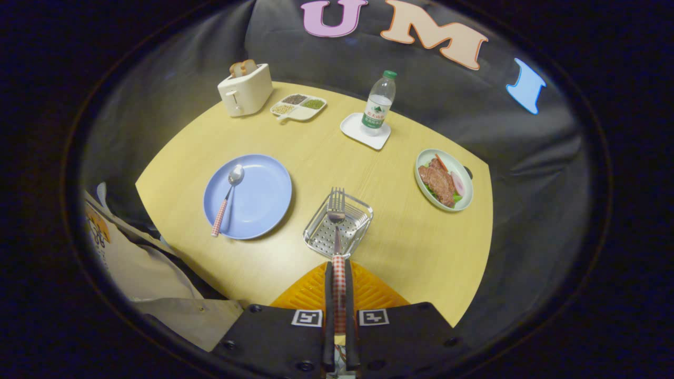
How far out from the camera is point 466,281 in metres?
0.300

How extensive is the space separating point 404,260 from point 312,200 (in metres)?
0.247

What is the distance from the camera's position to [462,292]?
286mm

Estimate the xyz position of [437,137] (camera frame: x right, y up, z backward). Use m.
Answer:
(0.343, 0.241, -0.507)

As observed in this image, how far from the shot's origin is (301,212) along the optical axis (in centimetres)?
35.3

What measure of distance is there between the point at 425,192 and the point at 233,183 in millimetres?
454

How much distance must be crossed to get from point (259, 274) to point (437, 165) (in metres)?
0.522

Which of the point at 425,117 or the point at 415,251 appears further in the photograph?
the point at 425,117

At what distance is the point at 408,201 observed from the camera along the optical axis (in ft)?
1.260

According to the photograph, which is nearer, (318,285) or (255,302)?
(318,285)

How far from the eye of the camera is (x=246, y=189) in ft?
1.155

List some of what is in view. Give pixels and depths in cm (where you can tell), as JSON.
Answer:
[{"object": "checked-handled spoon", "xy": [227, 197], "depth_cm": 31.9}, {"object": "round blue plate", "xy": [263, 205], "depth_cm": 34.2}, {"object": "metal fork", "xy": [337, 221]}, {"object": "square wire cutlery holder", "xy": [315, 237]}]

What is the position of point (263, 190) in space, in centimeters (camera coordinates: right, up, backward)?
(-17.1, 1.6, -35.6)

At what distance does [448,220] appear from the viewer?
370 mm

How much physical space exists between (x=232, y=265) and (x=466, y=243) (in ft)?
1.844

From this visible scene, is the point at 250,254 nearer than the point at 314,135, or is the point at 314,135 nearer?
the point at 250,254

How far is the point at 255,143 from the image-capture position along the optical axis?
0.425 meters

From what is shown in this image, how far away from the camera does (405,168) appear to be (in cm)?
42.5
